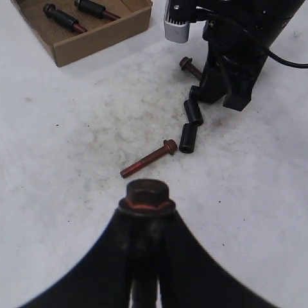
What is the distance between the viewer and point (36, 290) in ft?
0.994

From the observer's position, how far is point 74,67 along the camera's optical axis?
426 mm

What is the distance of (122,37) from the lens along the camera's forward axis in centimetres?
45.1

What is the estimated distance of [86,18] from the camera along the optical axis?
0.467 metres

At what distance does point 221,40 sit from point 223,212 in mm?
183

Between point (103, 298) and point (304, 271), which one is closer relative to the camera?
point (103, 298)

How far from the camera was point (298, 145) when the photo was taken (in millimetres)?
410

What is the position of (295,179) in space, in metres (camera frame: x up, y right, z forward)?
(-0.030, 0.167, 0.388)

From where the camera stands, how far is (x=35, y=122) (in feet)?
1.250

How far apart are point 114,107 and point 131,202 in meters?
0.308

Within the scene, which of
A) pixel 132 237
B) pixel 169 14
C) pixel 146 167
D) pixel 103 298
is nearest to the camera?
pixel 103 298

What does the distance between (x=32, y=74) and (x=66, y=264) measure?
0.248 m

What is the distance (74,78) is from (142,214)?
353 millimetres

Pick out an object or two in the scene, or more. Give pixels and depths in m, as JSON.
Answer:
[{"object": "copper bolt", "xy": [145, 194], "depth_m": 0.106}]

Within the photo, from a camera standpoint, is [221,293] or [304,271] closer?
[221,293]

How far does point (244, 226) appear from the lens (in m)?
0.355

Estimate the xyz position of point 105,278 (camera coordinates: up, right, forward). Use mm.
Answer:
(-28, -11, 72)

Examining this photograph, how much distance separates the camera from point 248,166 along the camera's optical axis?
0.389 m
